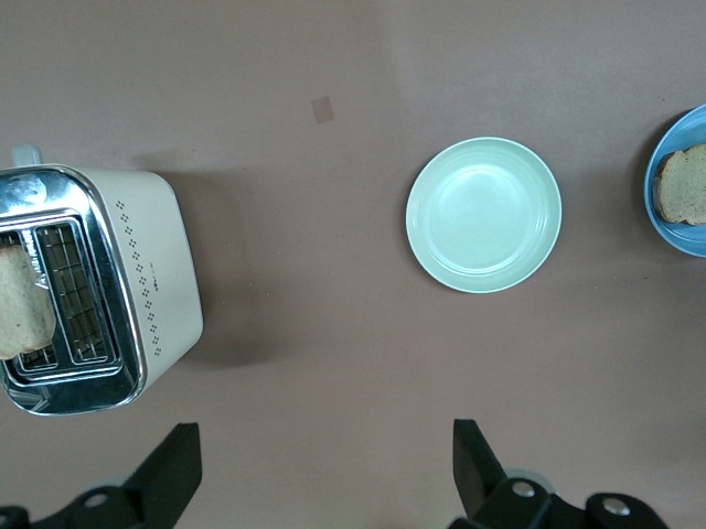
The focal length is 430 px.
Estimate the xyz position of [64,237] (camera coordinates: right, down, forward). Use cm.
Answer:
(-30.0, -3.2, 43.5)

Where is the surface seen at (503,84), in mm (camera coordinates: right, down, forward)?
(187, -235, 540)

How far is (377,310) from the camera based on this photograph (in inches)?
23.64

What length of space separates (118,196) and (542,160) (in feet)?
1.657

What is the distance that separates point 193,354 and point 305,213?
26.3 cm

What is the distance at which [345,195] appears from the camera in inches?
22.46

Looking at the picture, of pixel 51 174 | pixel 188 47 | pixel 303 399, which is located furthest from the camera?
pixel 303 399

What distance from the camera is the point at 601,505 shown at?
0.096 metres

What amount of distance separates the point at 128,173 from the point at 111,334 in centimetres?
18.8

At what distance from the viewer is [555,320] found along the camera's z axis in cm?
59.7

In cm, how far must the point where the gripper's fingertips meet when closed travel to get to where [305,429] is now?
51.2

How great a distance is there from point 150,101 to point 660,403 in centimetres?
82.6

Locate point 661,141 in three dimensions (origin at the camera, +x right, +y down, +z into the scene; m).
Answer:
(0.381, -0.160, 0.530)

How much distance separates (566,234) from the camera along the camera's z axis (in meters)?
0.574

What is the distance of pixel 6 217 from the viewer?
396 mm

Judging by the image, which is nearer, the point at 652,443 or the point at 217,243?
the point at 217,243

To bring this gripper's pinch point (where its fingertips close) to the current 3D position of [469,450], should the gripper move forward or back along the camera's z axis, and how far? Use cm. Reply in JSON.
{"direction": "back", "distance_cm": 3.8}

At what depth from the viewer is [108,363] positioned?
0.424m

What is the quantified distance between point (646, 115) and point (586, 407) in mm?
409

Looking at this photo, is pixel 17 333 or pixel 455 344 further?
pixel 455 344

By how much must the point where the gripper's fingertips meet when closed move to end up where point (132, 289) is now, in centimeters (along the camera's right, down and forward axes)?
(-21.3, -4.2, 26.1)

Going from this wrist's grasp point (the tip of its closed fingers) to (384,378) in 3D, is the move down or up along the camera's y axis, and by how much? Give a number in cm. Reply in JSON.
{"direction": "down", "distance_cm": 9.7}

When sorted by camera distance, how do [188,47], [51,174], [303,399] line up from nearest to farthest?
[51,174]
[188,47]
[303,399]

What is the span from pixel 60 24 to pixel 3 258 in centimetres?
33.0

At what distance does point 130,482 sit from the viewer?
116mm

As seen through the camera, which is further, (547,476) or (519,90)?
(547,476)

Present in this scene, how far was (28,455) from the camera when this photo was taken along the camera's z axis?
2.156ft
